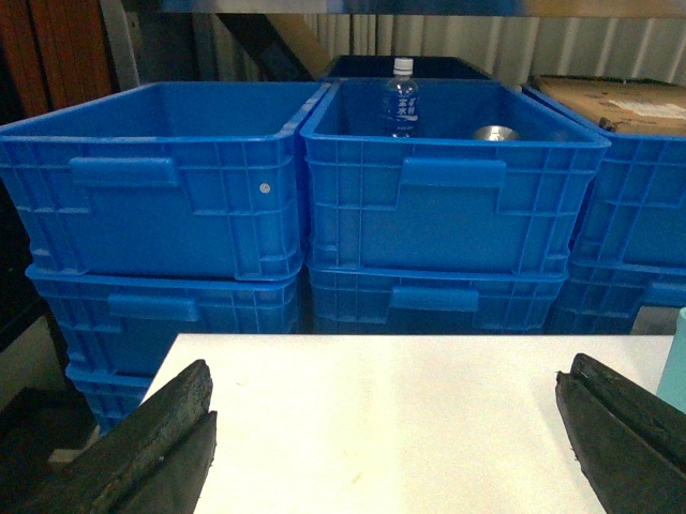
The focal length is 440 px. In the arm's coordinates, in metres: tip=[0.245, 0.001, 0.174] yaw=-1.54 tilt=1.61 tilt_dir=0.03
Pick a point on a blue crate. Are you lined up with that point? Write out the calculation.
Blue crate: pixel (442, 200)
Going straight down, the gripper lands: below the picture
Error right in the picture ≈ 0.089 m
Error up in the picture ≈ 0.365 m
Picture right, in the arm's axes = (cos(yaw), sin(yaw)) = (cos(-1.54), sin(-1.54)) = (0.031, -1.000)
Picture up, in the arm's axes = (-sin(yaw), cos(yaw)) = (1.000, 0.031)
Move = error right × picture right + error up × picture up = 0.089 × (0.031, -1.000) + 0.365 × (1.000, 0.031) = (0.368, -0.078) m
Goal = tip + move = (0.245, 0.001) + (0.368, -0.078) = (0.613, -0.077) m
Distance to move = √(0.368² + (-0.078)²) = 0.376 m
Lined up (within 0.02 m)? 0.376 ≥ 0.02, so no
